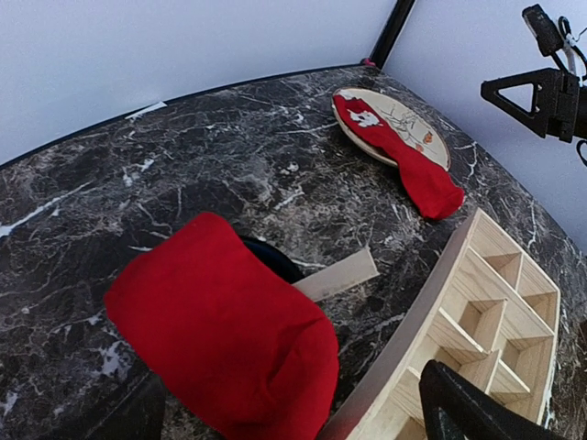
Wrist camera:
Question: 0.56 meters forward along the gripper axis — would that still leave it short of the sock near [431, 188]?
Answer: no

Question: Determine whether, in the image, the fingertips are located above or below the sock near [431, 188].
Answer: The fingertips appear below the sock near [431, 188] in the image.

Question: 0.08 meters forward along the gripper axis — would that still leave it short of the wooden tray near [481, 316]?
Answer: yes

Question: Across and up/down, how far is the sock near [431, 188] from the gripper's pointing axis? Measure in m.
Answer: The sideways and vertical offset from the gripper's axis to the sock near [431, 188] is 0.182 meters right and 0.027 meters down.

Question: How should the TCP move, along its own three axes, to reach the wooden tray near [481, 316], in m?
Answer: Move the gripper 0.210 meters right, 0.126 meters down and 0.158 meters forward.

